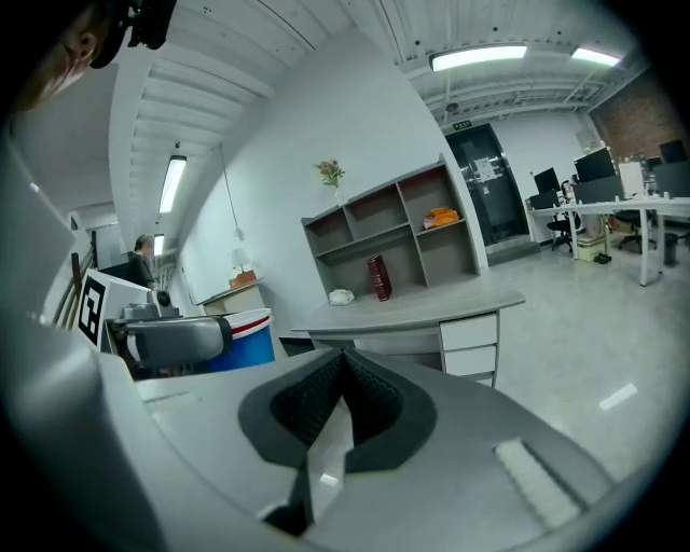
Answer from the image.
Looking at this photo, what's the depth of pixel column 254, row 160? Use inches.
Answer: Around 50.4 in.
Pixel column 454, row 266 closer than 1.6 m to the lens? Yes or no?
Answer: Yes.
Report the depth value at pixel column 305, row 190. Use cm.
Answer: Around 111.3 cm.
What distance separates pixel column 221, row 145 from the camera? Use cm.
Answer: Around 149.7 cm.
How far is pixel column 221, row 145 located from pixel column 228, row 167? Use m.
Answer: Around 0.483 m.
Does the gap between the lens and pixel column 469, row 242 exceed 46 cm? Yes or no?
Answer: Yes.
